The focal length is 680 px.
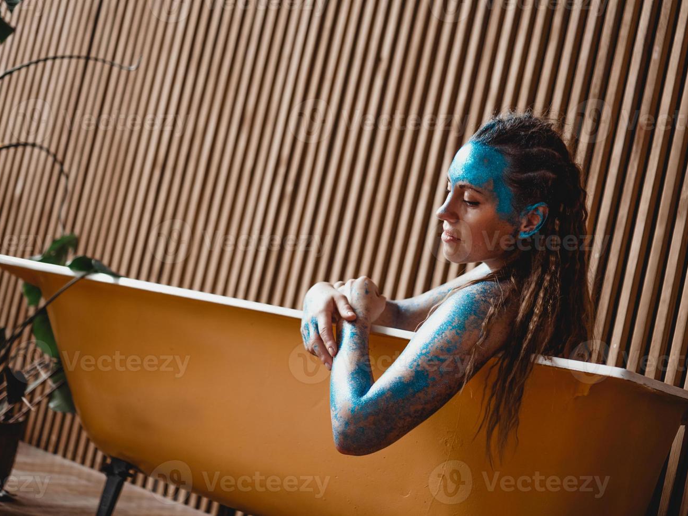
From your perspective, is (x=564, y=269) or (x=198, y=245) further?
(x=198, y=245)

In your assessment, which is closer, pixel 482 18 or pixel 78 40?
pixel 482 18

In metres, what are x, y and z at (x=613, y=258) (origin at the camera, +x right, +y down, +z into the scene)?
(0.85, 0.00, 2.14)

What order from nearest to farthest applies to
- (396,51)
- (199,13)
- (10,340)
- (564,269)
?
(564,269) → (10,340) → (396,51) → (199,13)

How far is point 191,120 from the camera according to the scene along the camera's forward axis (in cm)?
318

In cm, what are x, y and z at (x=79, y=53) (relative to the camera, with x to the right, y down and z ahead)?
(-139, -107, 357)

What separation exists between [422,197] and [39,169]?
7.15 ft

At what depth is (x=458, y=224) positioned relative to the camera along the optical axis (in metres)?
1.36

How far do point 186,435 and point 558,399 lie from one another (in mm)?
924

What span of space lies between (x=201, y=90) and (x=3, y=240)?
56.2 inches

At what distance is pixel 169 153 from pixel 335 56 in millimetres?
925

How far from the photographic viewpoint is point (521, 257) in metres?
1.33

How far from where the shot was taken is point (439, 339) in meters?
1.17

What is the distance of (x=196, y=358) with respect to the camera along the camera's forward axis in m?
1.68

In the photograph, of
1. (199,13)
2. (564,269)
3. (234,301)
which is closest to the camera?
(564,269)

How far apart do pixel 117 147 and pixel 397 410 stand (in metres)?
2.68

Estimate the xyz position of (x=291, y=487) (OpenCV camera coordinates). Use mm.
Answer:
(-122, 530, 1571)

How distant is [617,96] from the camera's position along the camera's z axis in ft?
7.31

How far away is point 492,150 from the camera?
4.41 ft

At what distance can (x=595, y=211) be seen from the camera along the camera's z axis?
2.21 meters

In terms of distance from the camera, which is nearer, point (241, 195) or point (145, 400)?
point (145, 400)

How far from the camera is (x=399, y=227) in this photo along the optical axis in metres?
2.59

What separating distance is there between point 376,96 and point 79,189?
1672 mm
